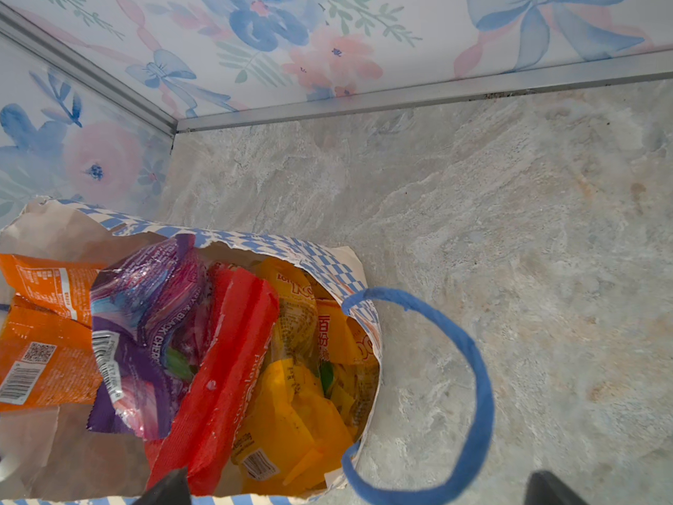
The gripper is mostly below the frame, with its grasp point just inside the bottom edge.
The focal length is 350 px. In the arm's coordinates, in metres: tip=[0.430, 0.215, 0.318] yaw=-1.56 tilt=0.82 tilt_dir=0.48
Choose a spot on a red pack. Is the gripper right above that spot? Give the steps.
Red pack: pixel (194, 447)
Spot straight below the gripper: (497, 413)
Offset right in the picture ~ -0.144 m
Offset up in the picture ~ -0.008 m
Picture right, in the arm's axes = (cos(yaw), sin(yaw)) = (cos(-1.56), sin(-1.56)) = (0.011, -1.000)
Picture up, in the arm's axes = (-sin(yaw), cos(yaw)) = (1.000, 0.011)
Move = offset right * picture right + offset up * picture up = -0.144 * (0.011, -1.000) + (-0.008) * (1.000, 0.011) = (-0.010, 0.144) m
Target = tip + move = (0.430, 0.215) + (-0.010, 0.144) = (0.420, 0.359) m
Distance to move = sqrt((-0.010)**2 + 0.144**2) = 0.144 m
Lined up (within 0.02 m)? 0.144 >= 0.02, so no
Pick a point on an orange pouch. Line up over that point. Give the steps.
Orange pouch: pixel (40, 370)
Spot straight below the gripper: (497, 413)
Offset right in the picture ~ -0.289 m
Offset up in the picture ~ 0.034 m
Picture right, in the arm's axes = (cos(yaw), sin(yaw)) = (cos(-1.56), sin(-1.56)) = (0.011, -1.000)
Picture up, in the arm's axes = (-sin(yaw), cos(yaw)) = (1.000, 0.011)
Move = offset right * picture right + offset up * picture up = -0.289 * (0.011, -1.000) + 0.034 * (1.000, 0.011) = (0.031, 0.289) m
Target = tip + move = (0.430, 0.215) + (0.031, 0.289) = (0.461, 0.504) m
Distance to move = sqrt(0.031**2 + 0.289**2) = 0.291 m
Lined up before the move (within 0.02 m)? 0.291 >= 0.02, so no
